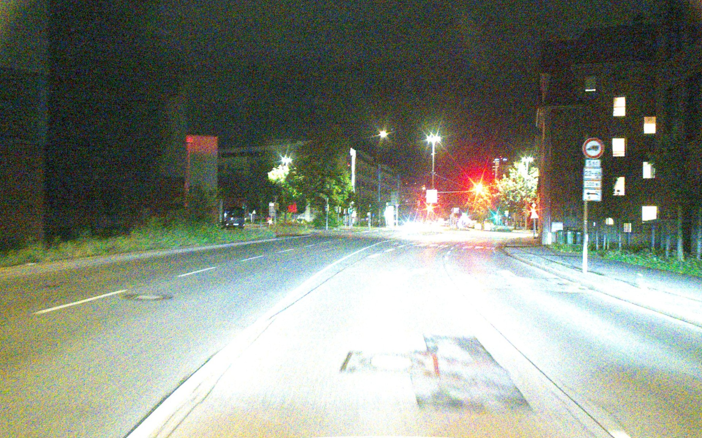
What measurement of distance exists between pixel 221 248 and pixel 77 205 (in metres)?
18.1

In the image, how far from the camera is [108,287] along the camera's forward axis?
12730mm

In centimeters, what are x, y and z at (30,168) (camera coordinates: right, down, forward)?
(-1355, -203, 2538)

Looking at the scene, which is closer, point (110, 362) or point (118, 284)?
point (110, 362)

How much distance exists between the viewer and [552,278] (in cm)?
1746

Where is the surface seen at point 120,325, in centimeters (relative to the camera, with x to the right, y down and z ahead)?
(-325, 144, 846)

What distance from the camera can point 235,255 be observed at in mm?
24405

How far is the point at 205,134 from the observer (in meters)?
79.0

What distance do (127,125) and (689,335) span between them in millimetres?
31727

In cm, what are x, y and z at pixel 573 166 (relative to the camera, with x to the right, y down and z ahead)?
(1641, -374, 4389)

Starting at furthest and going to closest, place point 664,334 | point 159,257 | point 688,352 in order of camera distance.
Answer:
1. point 159,257
2. point 664,334
3. point 688,352

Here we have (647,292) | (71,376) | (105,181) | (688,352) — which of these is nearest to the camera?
(71,376)

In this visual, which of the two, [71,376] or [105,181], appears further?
[105,181]

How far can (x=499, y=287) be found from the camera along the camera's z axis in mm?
14620

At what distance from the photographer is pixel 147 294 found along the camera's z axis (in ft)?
38.7

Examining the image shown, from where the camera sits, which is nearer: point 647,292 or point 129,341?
point 129,341

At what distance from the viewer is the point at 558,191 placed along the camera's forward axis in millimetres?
44730

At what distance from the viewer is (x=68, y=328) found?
26.7 ft

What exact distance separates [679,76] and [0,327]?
2925 centimetres

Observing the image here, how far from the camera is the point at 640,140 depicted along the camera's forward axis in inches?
1696

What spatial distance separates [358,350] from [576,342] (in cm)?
303

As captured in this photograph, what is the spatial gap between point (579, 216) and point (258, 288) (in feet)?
119

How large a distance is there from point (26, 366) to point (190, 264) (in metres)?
13.2
